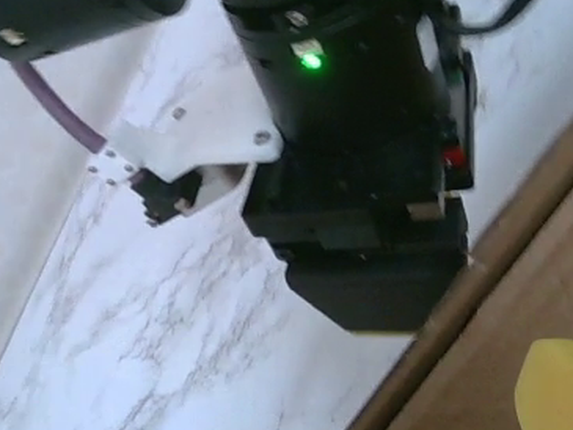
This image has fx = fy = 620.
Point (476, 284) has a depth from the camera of 195 millimeters.
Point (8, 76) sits 581 millimeters from the camera.
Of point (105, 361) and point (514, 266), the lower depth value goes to point (514, 266).
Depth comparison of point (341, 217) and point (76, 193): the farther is point (76, 193).
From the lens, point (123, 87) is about 659 millimeters away.
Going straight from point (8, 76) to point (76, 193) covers 146 millimeters.
